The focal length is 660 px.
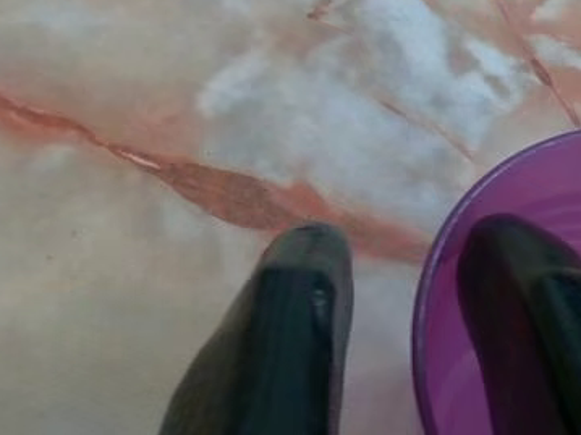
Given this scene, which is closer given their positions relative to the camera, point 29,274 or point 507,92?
point 29,274

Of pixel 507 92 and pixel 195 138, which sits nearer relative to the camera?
pixel 195 138

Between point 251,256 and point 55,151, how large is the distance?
0.185 feet

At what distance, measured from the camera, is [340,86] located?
0.631ft

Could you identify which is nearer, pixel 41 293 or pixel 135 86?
pixel 41 293

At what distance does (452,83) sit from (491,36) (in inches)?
1.12

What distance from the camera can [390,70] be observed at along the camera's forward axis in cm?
19.8

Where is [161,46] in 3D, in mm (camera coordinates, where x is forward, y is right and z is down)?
(191, -37, -49)

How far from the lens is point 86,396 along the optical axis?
14.1 cm

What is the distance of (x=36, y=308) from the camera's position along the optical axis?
0.150 m

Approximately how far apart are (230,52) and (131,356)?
93 mm

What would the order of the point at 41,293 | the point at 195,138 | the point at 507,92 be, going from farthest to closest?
the point at 507,92 → the point at 195,138 → the point at 41,293

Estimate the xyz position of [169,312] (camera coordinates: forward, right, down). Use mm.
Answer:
(152, -27, 22)

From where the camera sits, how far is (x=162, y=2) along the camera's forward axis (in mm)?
200

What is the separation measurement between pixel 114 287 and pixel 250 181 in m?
0.043

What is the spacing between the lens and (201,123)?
0.180 meters

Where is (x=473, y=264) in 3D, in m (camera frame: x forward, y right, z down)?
(0.095, 0.027, 0.007)

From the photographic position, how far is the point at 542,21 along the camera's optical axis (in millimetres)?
219

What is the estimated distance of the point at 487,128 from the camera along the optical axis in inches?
7.55

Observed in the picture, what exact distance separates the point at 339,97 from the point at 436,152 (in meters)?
0.033

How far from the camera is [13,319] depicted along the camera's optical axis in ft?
0.484

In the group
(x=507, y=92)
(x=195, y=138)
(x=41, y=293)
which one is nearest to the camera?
(x=41, y=293)

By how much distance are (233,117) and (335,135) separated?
0.029m
